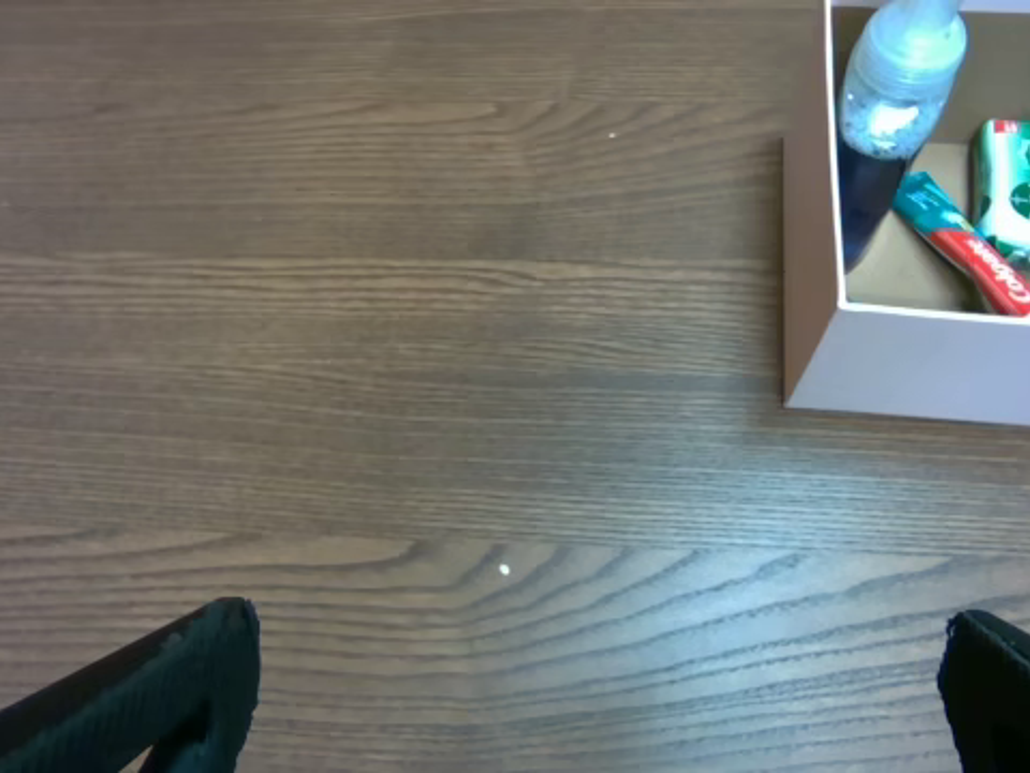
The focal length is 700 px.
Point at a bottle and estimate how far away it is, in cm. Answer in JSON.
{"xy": [913, 41], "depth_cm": 28.1}
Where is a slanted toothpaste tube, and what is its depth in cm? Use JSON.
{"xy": [928, 207], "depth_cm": 38.8}
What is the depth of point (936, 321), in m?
0.262
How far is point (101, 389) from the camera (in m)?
0.374
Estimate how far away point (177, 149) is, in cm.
44.5
